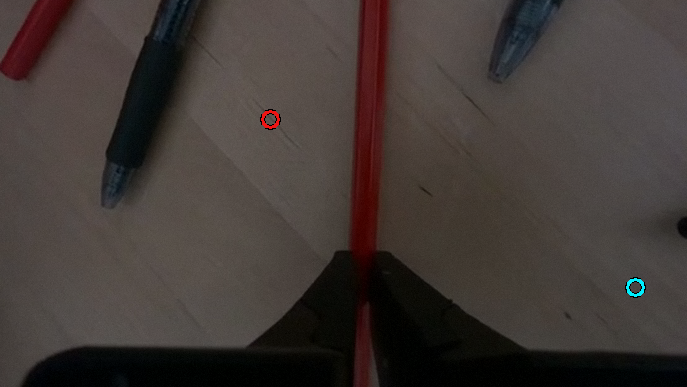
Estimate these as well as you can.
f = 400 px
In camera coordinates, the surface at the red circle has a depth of 10 cm.
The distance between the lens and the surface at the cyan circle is 9 cm.
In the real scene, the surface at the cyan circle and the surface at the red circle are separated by 9 cm, point to point.
